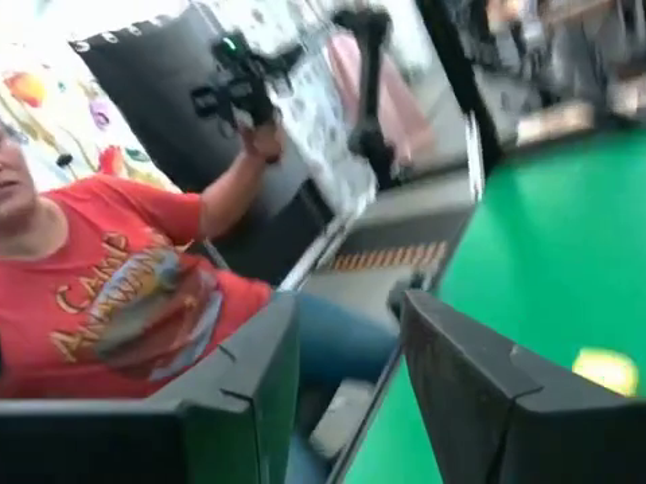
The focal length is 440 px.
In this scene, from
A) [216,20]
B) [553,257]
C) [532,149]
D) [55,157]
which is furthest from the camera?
[216,20]

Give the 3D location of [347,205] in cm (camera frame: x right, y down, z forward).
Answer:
(18.2, -27.7, 328.8)

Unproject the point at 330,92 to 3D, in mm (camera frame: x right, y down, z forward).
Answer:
(53, -1148, 3340)

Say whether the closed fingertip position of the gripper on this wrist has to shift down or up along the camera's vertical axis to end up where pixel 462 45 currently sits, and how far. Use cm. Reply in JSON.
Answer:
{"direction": "up", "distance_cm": 36.4}

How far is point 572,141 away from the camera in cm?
86.1

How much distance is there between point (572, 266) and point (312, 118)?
9.115 ft

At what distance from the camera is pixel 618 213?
2.062 ft

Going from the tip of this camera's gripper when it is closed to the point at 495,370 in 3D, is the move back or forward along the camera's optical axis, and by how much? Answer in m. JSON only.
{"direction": "back", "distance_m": 0.042}

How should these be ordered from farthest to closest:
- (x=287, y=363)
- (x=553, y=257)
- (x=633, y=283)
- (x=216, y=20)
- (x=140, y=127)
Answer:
(x=216, y=20), (x=140, y=127), (x=553, y=257), (x=633, y=283), (x=287, y=363)

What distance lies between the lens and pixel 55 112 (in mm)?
1453

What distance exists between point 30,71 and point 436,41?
4.563 feet

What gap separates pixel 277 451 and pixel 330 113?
3368 mm

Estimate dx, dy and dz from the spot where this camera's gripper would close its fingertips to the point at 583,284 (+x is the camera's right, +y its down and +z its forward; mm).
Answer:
(307, 33, 429)

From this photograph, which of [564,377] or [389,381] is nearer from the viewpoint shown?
[564,377]

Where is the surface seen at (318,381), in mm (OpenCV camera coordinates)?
(-12, 310, 974)

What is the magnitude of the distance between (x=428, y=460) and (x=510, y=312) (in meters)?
0.222

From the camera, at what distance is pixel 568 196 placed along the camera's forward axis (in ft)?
2.359

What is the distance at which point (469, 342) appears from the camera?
0.077m

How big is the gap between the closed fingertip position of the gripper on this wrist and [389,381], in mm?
453

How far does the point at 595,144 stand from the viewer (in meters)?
0.827

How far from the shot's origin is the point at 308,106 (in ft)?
10.364

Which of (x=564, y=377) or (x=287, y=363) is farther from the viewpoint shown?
(x=287, y=363)

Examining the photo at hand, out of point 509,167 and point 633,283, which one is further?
point 509,167

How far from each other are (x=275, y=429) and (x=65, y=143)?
1.661 meters

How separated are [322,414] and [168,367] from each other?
37.1 centimetres

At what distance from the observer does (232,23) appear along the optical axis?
2832 millimetres

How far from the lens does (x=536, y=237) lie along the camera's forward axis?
0.665 meters
